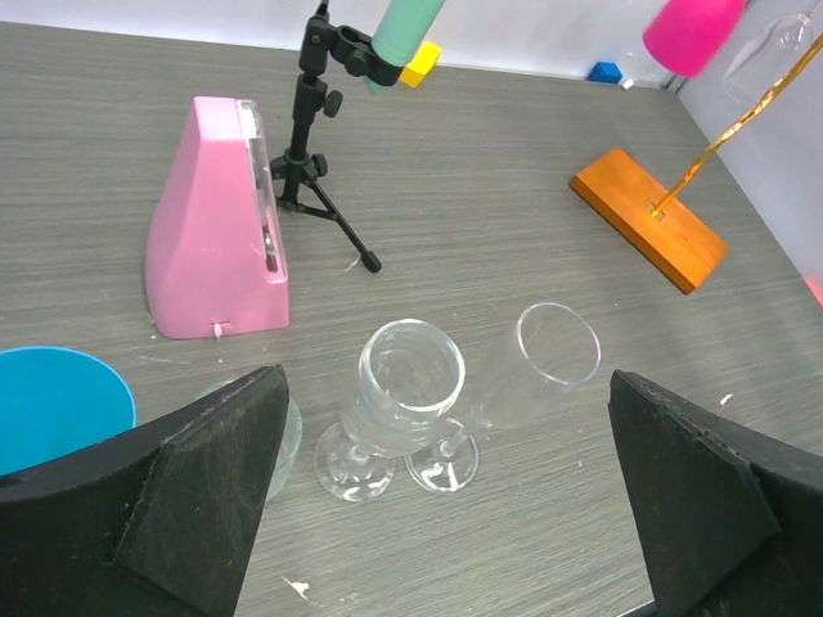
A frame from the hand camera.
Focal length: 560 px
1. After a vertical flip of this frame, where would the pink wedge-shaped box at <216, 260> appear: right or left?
Left.
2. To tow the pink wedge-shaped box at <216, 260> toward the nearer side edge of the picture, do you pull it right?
No.
